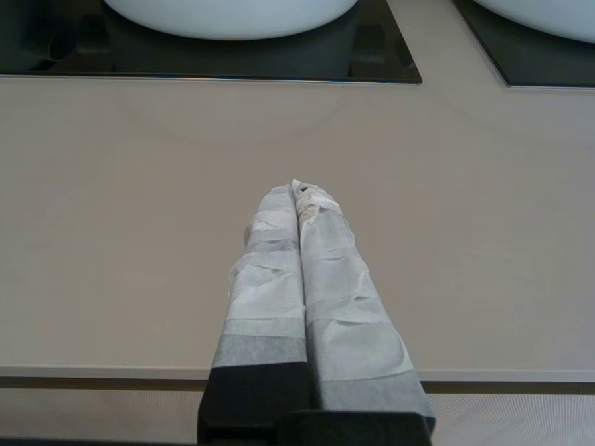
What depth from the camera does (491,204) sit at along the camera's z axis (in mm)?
317

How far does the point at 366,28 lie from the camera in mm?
454

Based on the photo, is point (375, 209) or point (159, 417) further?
point (375, 209)

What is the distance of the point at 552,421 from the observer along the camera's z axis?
24.3 cm

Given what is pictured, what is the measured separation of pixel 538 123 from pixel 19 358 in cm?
42.0

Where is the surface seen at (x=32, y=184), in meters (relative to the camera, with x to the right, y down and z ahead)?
(-0.190, -0.028, 0.288)

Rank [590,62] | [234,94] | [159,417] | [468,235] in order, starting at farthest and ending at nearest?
[590,62], [234,94], [468,235], [159,417]

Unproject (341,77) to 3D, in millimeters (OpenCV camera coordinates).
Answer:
(39, -133, 396)

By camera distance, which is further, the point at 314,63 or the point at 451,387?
the point at 314,63

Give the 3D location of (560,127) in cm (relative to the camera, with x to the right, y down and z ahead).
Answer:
(22.1, -8.1, 37.8)

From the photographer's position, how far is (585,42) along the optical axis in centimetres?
46.1

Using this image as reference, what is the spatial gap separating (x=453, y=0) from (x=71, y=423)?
562 millimetres

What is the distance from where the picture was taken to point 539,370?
0.244 meters

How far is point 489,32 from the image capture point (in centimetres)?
46.7

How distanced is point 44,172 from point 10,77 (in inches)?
5.37

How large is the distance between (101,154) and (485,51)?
38.5cm

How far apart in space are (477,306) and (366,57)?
0.871 feet

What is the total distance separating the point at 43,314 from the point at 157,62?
257 millimetres

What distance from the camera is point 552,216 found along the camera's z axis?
1.033ft

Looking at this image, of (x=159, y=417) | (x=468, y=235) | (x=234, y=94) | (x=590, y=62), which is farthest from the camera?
(x=590, y=62)

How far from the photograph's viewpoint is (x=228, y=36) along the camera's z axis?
403mm

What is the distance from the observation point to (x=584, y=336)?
0.259 metres

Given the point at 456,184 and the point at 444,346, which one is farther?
the point at 456,184
